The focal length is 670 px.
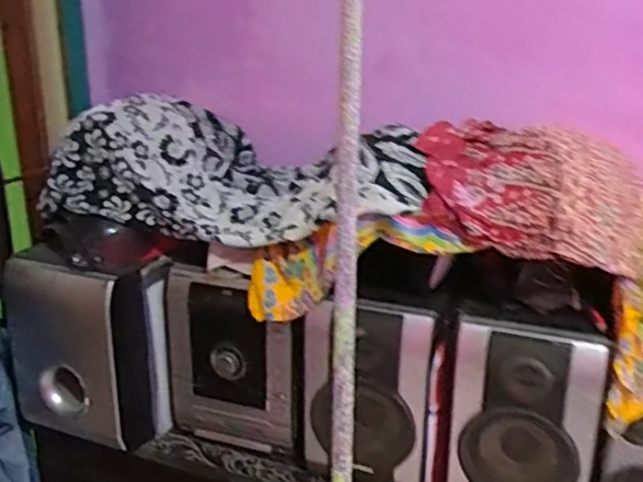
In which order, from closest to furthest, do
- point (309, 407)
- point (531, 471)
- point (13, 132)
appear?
1. point (531, 471)
2. point (309, 407)
3. point (13, 132)

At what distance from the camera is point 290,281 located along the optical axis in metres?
1.090

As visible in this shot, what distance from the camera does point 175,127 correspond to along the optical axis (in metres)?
1.220

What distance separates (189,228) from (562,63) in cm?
73.6

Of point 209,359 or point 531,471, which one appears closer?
point 531,471

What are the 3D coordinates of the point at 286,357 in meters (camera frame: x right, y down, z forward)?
(-0.059, 0.196, 1.137)

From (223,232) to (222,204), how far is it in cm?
8.1

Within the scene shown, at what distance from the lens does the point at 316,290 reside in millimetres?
1042

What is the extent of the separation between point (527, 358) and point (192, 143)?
697 millimetres

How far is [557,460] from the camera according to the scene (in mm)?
988

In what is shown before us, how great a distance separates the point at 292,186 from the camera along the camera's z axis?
109.6 cm

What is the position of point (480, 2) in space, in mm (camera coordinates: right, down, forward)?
(295, -443, 1251)

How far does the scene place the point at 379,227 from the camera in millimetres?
991

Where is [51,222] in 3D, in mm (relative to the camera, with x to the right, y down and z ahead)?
(-470, -33, 1172)

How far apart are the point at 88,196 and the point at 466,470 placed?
772 mm

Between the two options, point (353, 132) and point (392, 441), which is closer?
point (353, 132)

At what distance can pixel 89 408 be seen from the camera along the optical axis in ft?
3.941

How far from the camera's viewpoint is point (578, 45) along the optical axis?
122.7cm

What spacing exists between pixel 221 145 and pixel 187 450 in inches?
22.50

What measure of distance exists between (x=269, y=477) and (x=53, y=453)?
0.507 meters

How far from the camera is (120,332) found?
3.887 feet

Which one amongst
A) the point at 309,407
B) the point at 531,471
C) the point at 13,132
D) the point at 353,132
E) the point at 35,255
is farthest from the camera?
the point at 13,132

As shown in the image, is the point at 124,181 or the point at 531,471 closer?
the point at 531,471
